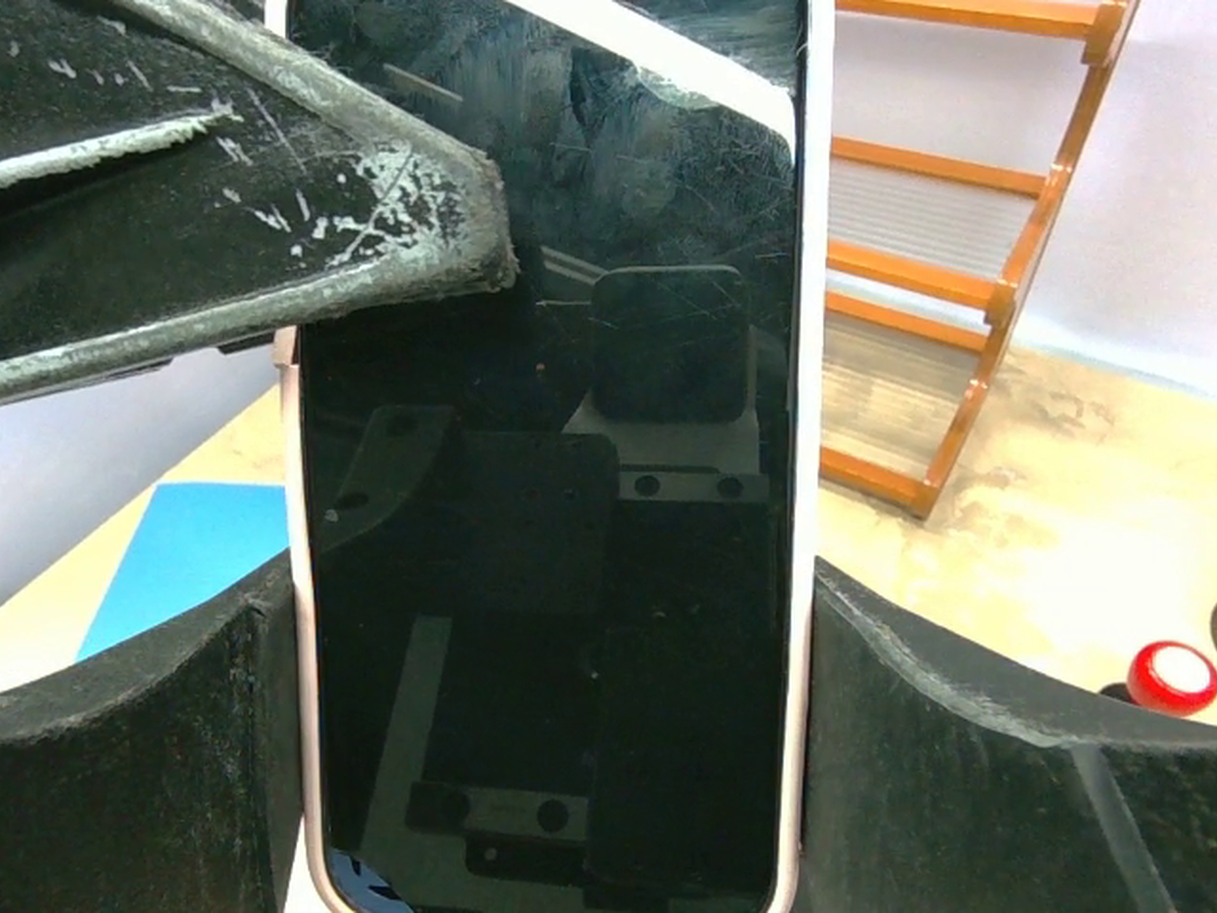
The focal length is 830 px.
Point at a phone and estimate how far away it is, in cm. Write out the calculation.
Location: (552, 432)
Opposite edges: (288, 452), (817, 458)
Size in pixels = sqrt((817 - 288)^2 + (458 - 452)^2) = 529 px
Actual size ≈ 7.4 cm
Distance from the camera = focal length * actual size / size in pixels = 830 * 7.4 / 529 = 11.6 cm
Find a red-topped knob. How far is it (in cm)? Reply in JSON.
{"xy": [1174, 683], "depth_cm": 39.3}
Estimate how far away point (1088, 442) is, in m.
0.59
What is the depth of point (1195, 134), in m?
0.52
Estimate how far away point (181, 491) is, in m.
0.63
